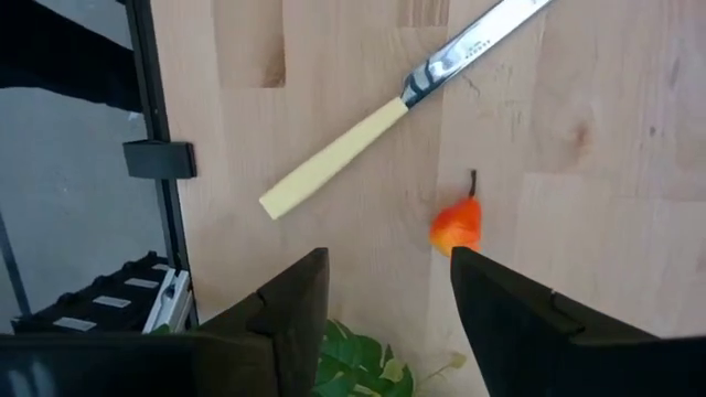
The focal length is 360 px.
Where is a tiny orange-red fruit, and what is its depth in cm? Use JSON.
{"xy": [456, 226], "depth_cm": 19.4}
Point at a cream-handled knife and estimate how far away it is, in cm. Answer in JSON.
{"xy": [387, 116], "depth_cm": 20.1}
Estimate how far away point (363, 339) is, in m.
0.244
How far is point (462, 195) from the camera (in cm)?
21.1
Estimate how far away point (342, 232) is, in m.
0.238
